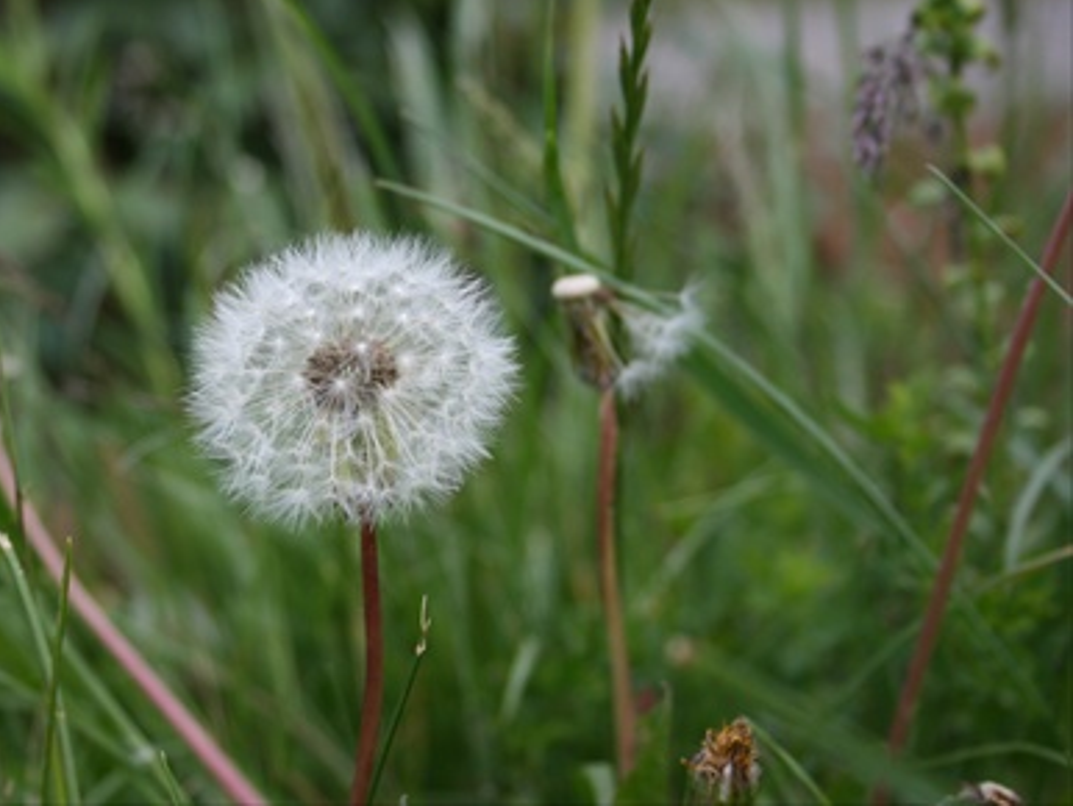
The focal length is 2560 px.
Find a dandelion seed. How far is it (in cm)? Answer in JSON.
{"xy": [351, 379], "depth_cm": 34.4}
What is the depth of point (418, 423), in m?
0.34
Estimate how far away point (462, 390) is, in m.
0.35
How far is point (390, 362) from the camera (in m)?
0.35
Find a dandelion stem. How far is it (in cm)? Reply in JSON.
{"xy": [615, 587], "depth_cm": 39.6}
